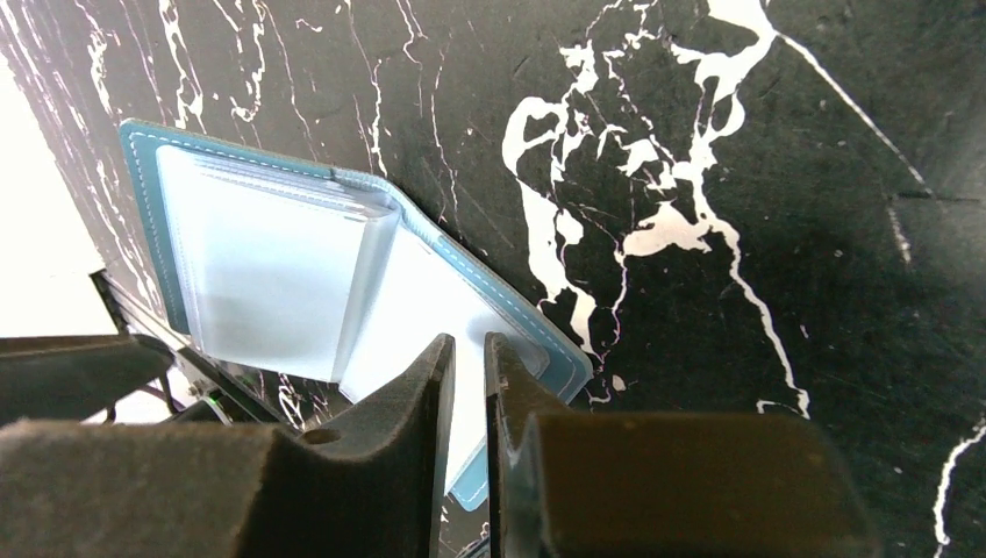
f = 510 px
> Give the distance from the end effector fingertips to the card holder at pixel (316, 279). A rough figure will do. Don't use digits.
six centimetres
